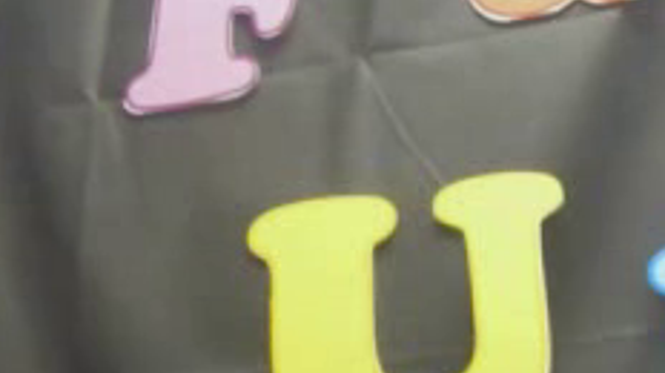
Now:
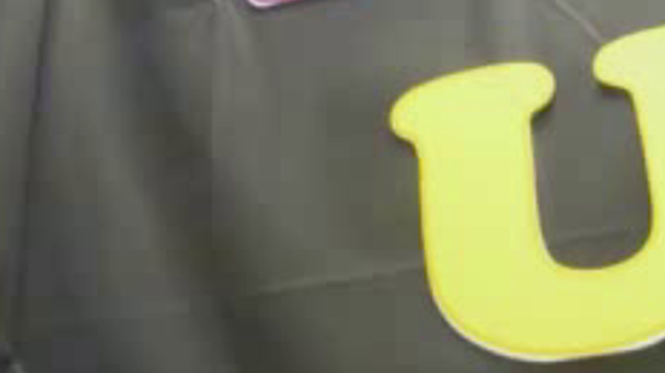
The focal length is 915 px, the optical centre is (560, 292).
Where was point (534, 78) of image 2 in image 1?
[378, 212]
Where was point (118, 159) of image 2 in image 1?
out of view
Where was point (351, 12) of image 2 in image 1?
[218, 127]
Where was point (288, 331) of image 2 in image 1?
out of view
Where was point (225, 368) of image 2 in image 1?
out of view
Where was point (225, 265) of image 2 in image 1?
[86, 354]
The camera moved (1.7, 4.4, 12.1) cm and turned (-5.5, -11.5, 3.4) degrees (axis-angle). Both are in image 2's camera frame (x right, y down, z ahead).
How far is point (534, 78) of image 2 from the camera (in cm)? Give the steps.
Same point in image 1: (378, 212)
Lens distortion: too large to triangulate
Depth ≈ 88.5 cm
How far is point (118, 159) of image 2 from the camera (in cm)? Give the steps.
Same point in image 1: out of view, so can't triangulate
Depth ≈ 98.8 cm
